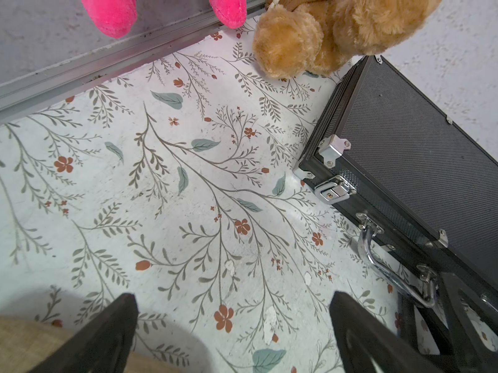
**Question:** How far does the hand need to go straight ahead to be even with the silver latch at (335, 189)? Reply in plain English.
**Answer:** The silver latch at (335, 189) lies ahead of the gripper tips, along the gripper axis, by 5.0 inches.

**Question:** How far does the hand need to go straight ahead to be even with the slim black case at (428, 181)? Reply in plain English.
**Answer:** The slim black case at (428, 181) lies ahead of the gripper tips, along the gripper axis, by 5.6 inches.

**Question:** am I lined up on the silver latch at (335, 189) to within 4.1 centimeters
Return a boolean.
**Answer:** False

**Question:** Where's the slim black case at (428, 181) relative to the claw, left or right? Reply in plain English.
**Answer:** The slim black case at (428, 181) lies to the gripper's right.

